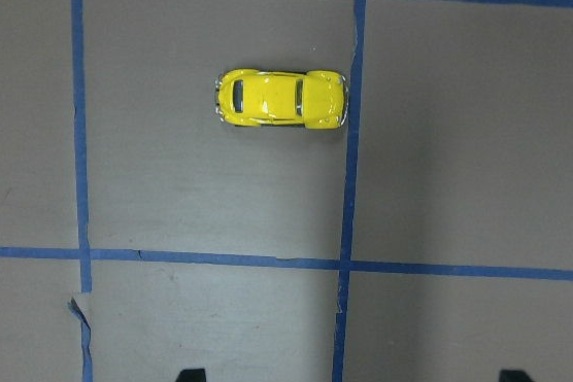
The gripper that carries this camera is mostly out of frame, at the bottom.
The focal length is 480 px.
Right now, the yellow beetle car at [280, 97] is 10.7 in from the gripper tips.
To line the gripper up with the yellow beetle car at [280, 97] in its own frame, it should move 1.5 in left and 4.9 in up.
